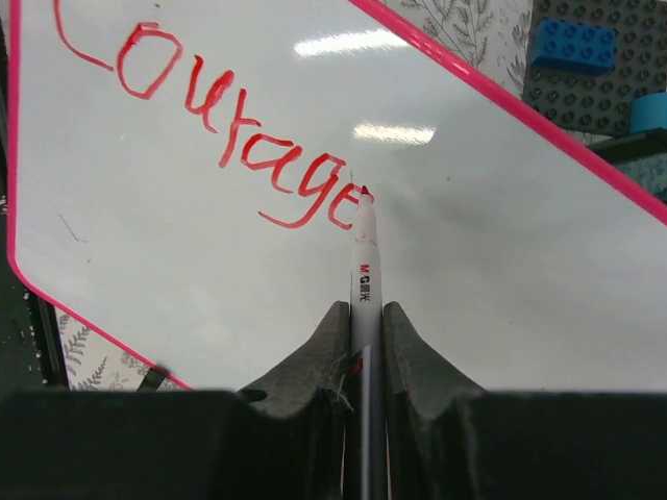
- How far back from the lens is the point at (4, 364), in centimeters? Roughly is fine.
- 39 centimeters
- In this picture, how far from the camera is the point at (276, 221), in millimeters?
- 236 millimeters
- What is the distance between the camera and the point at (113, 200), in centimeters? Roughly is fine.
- 28 centimeters
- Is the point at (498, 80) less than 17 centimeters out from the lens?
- no
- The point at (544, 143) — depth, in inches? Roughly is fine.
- 6 inches
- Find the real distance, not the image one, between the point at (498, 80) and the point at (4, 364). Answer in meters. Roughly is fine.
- 0.48 meters
